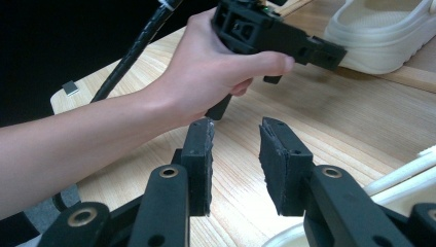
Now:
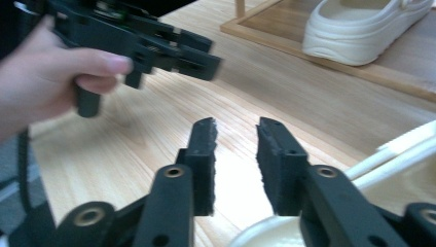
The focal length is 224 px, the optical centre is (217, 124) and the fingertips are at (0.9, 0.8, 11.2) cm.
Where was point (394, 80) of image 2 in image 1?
[430, 83]
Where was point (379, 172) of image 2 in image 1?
[422, 178]
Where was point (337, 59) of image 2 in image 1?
[358, 68]
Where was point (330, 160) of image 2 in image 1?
[361, 166]
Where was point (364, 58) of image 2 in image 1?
[388, 66]
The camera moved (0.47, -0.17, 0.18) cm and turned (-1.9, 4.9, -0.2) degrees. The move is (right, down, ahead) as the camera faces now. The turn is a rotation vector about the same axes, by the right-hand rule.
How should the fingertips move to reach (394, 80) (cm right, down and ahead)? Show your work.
Match in image 1: (430, 83)
Lens distortion: small
With the camera's turn undone = (430, 83) rotated by (1.9, -4.9, 0.2) degrees = (397, 79)
Shift in x = 397 − 394 = 3 px, too small to triangulate
Depth ≈ 23.5 cm
Right of the camera ≈ 18.8 cm
Down from the camera ≈ -4.6 cm
Offset = (right, down, depth) − fingertips = (18.8, -4.6, 23.5) − (0.9, 0.8, 11.2) = (17.9, -5.4, 12.3) cm
Is that point where the fingertips would close? no
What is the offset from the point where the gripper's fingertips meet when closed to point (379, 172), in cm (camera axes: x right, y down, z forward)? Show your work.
Match in image 1: (422, 178)
Lens distortion: small
With the camera's turn undone = (422, 178) rotated by (1.9, -4.9, 0.2) degrees = (388, 167)
Shift in x = 388 − 379 = 9 px, too small to triangulate
Depth ≈ 10.7 cm
Right of the camera ≈ 7.9 cm
Down from the camera ≈ 2.3 cm
Offset = (right, down, depth) − fingertips = (7.9, 2.3, 10.7) − (0.9, 0.8, 11.2) = (7.0, 1.5, -0.5) cm
Is that point where the fingertips would close? no
